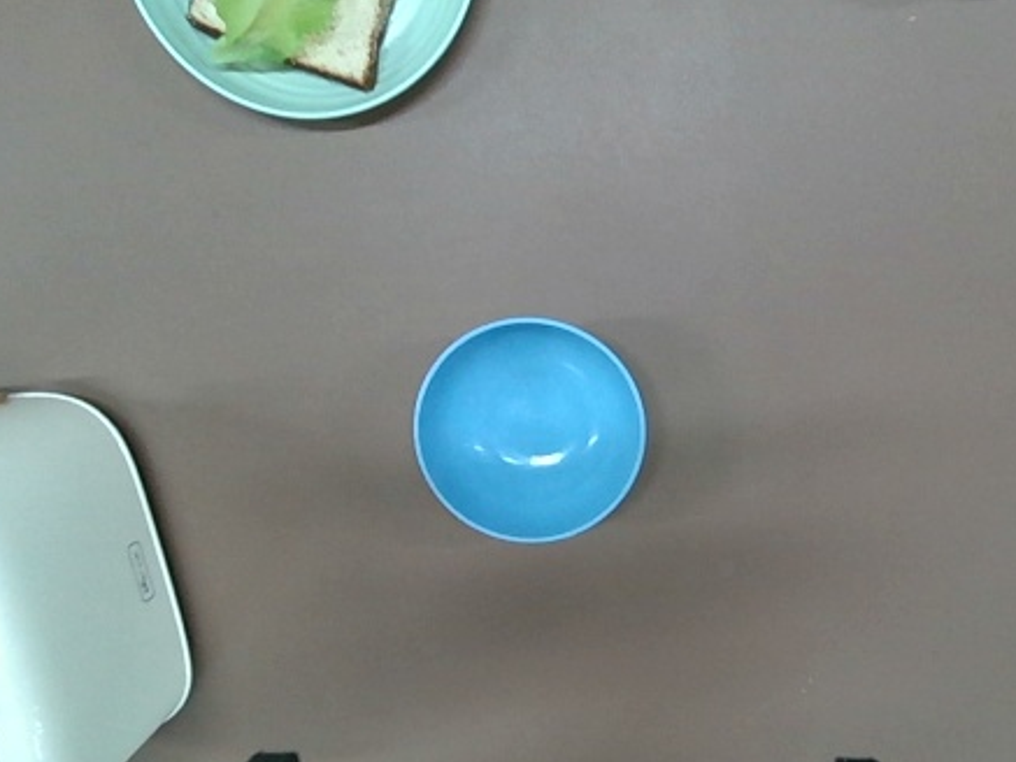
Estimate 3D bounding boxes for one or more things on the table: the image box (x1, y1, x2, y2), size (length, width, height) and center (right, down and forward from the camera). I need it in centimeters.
1. blue bowl: [414, 318, 646, 544]; [13.3, 13.2, 4.0]; [1.5, 2.9, 56.1] cm

